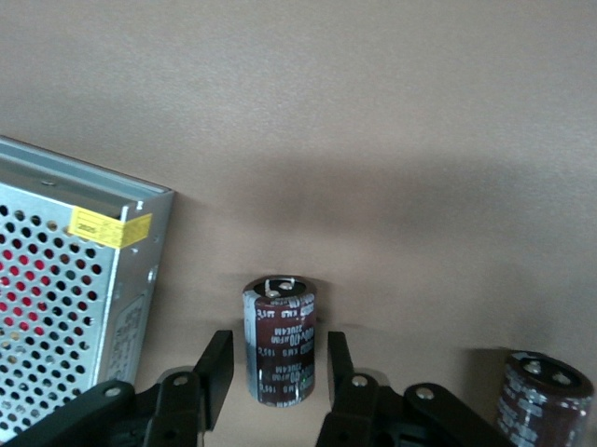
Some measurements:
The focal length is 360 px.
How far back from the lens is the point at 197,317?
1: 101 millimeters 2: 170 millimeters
2
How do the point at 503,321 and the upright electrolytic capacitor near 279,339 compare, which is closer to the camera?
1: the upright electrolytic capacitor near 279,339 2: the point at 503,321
1
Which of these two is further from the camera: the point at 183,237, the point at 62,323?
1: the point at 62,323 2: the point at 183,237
2
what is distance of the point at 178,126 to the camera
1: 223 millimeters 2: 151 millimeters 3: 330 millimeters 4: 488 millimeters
2
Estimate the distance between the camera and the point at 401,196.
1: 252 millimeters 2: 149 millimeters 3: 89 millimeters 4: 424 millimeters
2
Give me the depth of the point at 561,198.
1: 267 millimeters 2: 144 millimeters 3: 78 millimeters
2
